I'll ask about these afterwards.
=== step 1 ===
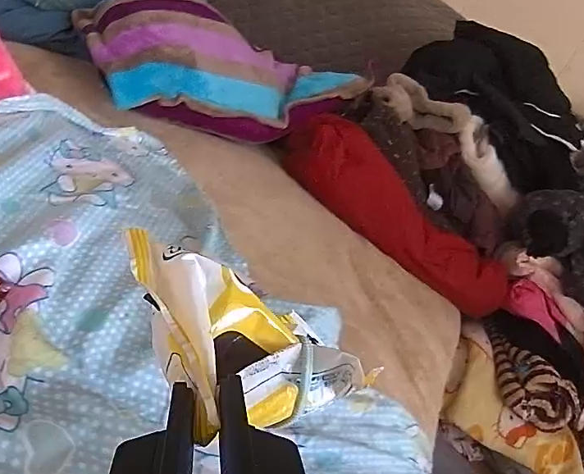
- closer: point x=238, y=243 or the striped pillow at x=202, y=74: point x=238, y=243
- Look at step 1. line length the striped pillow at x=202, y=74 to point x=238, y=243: 0.296 m
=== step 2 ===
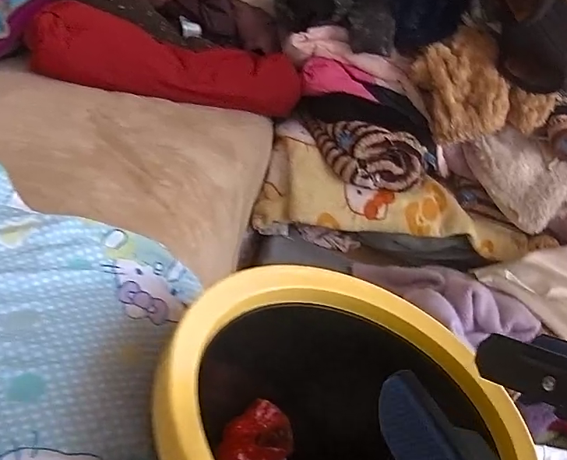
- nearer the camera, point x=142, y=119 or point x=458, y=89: point x=142, y=119
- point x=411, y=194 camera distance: 0.890 m
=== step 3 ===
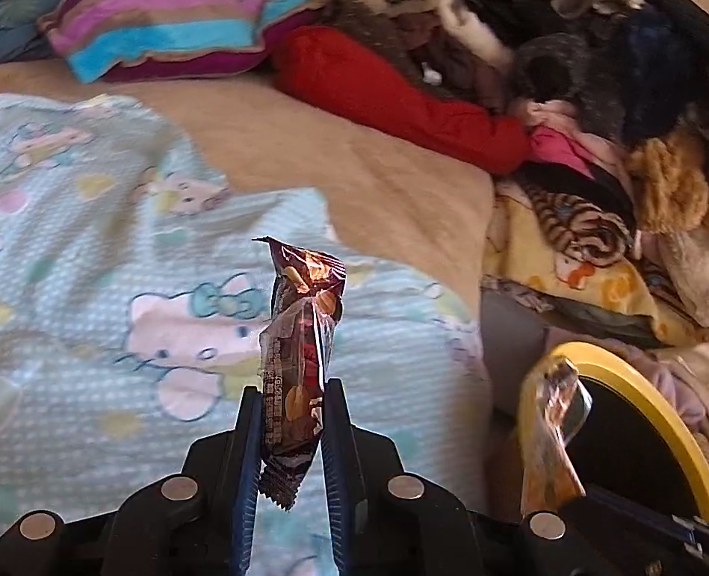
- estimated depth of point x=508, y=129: 0.844 m
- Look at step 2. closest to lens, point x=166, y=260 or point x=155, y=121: point x=166, y=260
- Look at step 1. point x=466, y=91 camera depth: 1.097 m
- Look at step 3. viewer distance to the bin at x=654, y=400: 0.360 m
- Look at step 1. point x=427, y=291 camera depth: 0.876 m
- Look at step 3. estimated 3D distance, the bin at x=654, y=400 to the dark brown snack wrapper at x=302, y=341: 0.395 m
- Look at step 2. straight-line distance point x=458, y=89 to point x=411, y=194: 0.217 m
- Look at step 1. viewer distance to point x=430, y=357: 0.633 m
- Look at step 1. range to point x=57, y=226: 0.313 m
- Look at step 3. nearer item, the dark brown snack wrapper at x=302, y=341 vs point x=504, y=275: the dark brown snack wrapper at x=302, y=341
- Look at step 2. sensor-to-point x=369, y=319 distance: 0.375 m
